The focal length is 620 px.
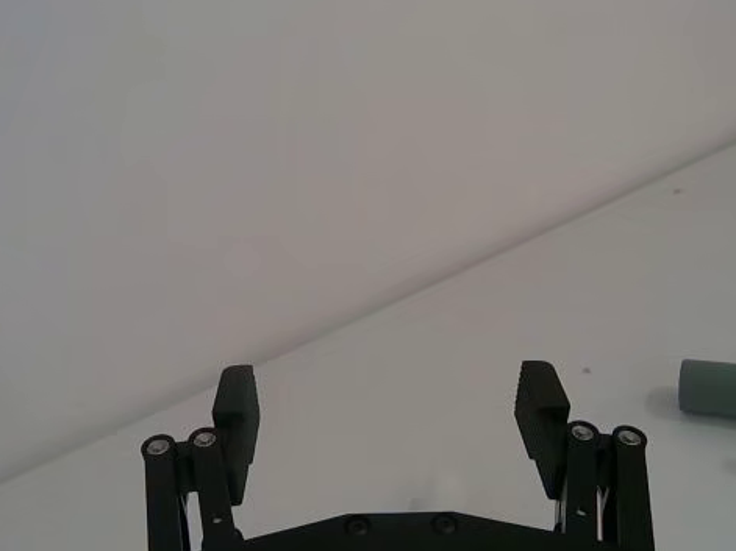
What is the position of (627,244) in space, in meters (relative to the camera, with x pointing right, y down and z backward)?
(0.205, -0.024, -0.488)

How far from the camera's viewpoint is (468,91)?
45.9cm

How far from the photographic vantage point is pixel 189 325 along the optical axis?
1.320 ft

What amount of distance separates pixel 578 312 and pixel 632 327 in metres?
0.035

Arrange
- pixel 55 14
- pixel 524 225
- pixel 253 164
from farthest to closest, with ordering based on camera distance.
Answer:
pixel 524 225, pixel 253 164, pixel 55 14

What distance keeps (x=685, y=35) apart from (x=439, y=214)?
0.266 meters

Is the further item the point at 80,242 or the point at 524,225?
the point at 524,225

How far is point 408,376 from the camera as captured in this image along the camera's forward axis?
1.218 feet

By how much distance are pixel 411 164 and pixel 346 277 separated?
0.095 meters

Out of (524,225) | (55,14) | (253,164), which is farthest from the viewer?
(524,225)

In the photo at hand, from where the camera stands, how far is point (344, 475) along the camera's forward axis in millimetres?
307

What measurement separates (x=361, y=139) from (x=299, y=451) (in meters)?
0.214

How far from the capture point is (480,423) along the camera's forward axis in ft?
1.081

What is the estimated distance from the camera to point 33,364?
358 mm

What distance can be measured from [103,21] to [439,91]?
227mm

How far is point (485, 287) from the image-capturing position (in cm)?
45.3

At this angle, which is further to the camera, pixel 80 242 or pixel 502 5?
pixel 502 5

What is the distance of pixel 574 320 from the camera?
40.5 centimetres

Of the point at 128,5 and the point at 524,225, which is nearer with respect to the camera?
the point at 128,5

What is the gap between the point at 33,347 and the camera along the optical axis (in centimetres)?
35.5

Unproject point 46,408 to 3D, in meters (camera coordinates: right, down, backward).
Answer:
(-0.197, 0.081, -0.370)

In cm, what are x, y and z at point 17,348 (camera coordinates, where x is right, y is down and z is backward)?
(-20.2, 4.3, -35.1)

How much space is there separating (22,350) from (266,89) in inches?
8.23
